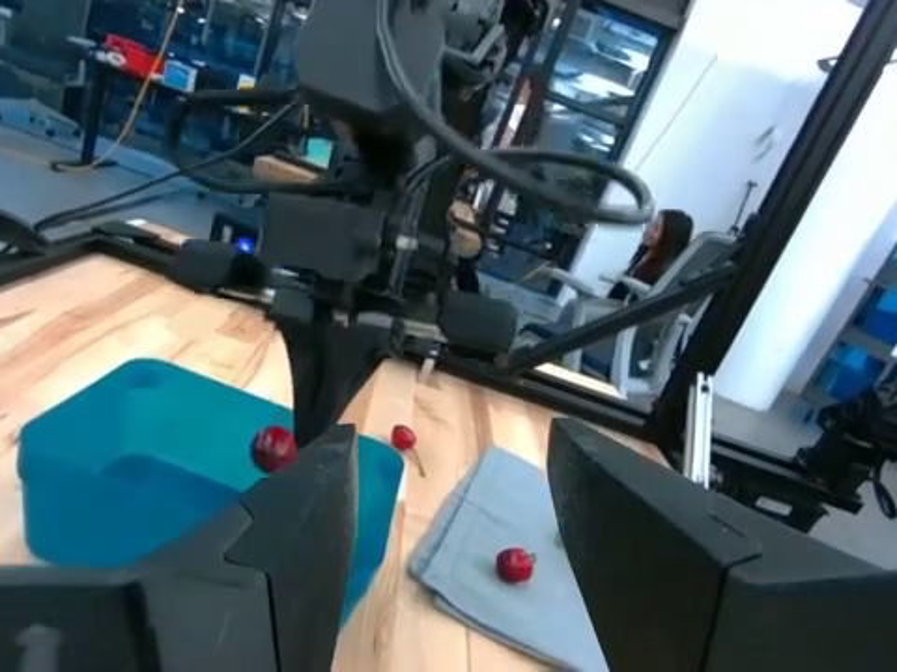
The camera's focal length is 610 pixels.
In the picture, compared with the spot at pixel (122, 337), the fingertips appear lower.
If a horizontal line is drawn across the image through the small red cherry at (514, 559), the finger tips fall above it.
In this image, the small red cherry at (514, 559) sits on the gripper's right.
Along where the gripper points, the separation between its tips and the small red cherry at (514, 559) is 23.6 centimeters.
